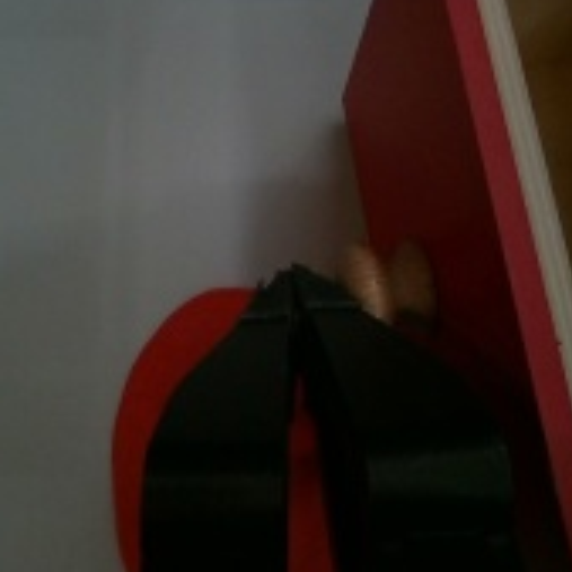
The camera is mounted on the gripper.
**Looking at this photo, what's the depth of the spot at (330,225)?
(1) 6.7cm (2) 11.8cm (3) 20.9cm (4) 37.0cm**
(3)

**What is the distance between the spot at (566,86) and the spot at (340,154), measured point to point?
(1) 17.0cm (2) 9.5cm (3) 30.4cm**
(2)

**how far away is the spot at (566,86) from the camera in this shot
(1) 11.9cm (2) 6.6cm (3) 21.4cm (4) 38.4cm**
(3)

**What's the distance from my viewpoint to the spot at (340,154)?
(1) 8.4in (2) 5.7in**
(1)

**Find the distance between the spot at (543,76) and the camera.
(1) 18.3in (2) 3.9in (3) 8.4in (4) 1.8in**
(3)

